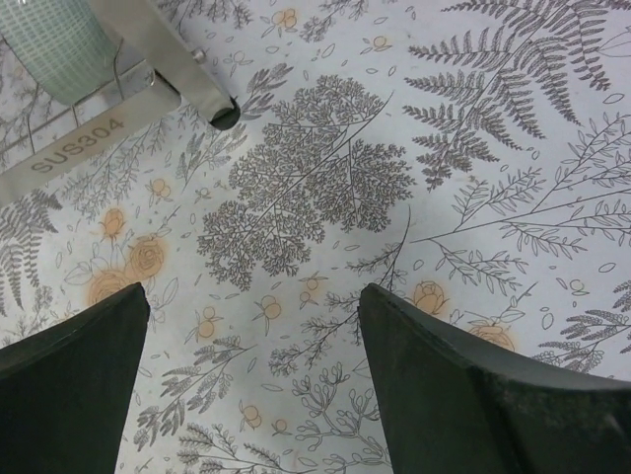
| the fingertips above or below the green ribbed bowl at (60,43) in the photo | below |
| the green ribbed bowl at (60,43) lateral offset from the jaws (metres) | 0.10 left |
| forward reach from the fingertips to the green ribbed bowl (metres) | 0.14 |
